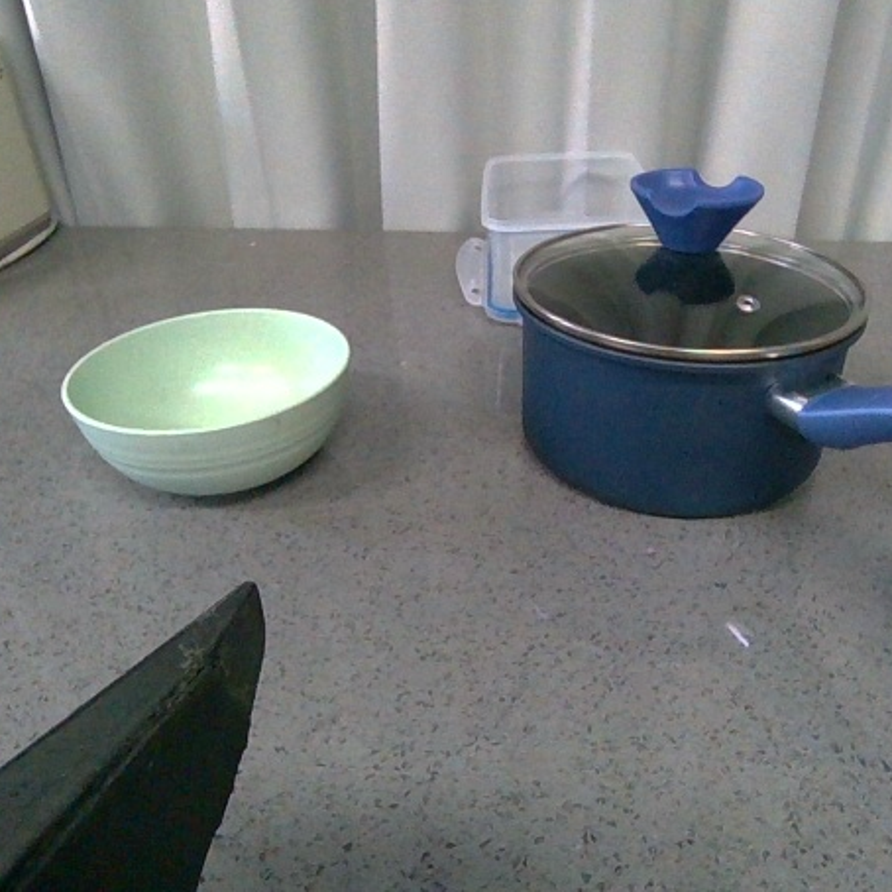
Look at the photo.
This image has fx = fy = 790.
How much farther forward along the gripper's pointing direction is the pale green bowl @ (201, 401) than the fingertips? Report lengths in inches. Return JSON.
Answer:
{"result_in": 11.9}
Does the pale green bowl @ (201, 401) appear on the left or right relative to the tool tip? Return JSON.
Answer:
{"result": "left"}
